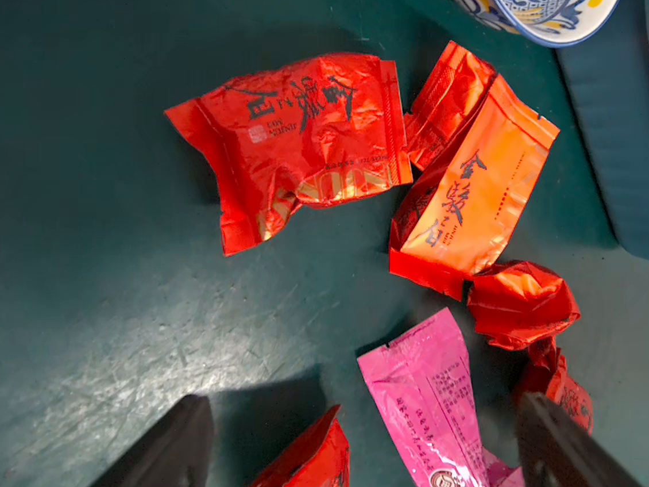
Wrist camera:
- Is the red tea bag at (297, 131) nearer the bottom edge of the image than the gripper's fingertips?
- No
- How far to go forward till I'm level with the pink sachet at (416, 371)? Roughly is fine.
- 0.08 m
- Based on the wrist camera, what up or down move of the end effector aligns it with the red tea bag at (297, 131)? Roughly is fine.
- Up 0.05 m
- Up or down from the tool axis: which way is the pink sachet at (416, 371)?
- Down
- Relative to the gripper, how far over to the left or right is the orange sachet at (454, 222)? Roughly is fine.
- Right 0.04 m
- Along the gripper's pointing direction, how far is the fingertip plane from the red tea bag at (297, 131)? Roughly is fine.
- 0.07 m
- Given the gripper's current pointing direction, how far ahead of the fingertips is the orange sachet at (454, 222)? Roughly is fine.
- 0.10 m
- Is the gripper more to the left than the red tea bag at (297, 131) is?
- No
